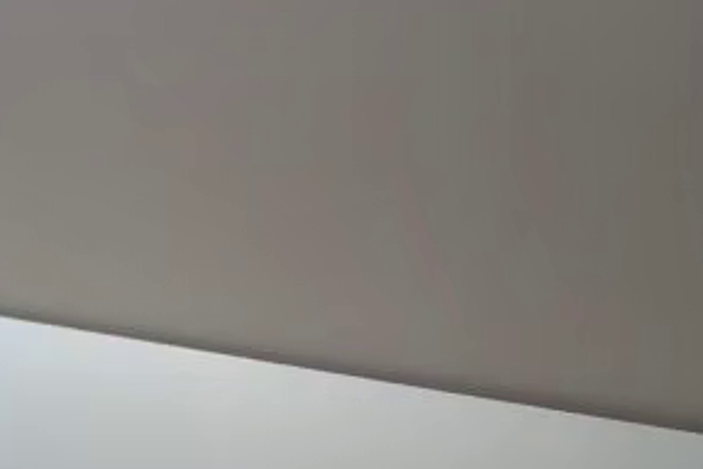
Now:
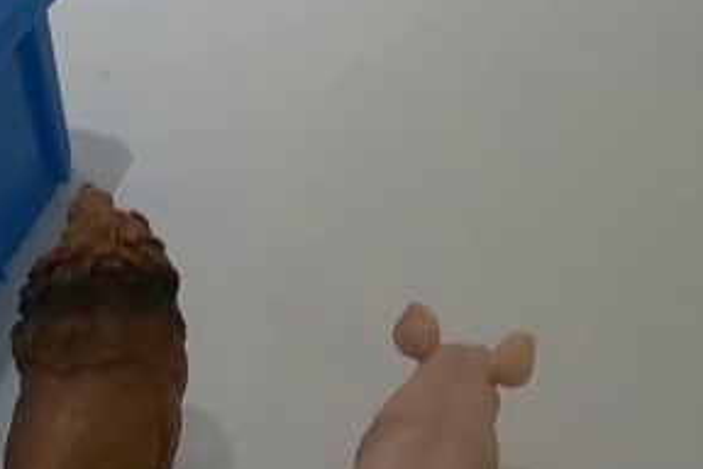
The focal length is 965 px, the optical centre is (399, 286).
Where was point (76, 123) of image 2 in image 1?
out of view
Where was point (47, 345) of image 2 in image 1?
out of view
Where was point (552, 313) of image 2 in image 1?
out of view
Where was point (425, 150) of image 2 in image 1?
out of view
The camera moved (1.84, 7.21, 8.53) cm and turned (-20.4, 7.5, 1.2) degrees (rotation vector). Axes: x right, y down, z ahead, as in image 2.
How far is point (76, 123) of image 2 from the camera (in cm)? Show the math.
Match in image 1: out of view, so can't triangulate
Depth by eye ≈ 33.2 cm
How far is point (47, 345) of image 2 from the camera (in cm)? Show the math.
Match in image 1: out of view, so can't triangulate
Depth by eye ≈ 18.0 cm
